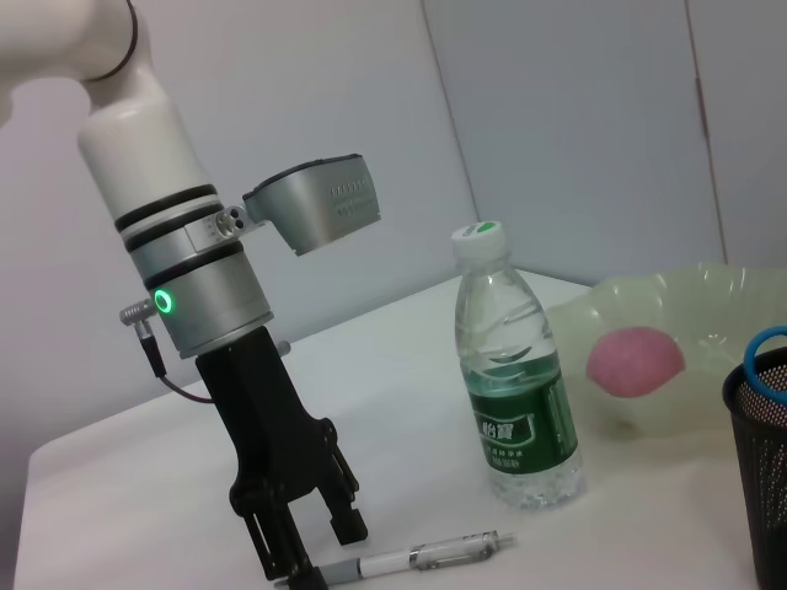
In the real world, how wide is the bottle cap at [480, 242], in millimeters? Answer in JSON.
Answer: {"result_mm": 30}
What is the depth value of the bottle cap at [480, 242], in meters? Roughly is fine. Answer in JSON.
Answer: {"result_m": 0.42}
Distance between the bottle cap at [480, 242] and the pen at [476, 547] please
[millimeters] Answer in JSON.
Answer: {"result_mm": 177}
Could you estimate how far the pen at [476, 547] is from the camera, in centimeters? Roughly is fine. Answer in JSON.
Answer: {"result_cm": 44}
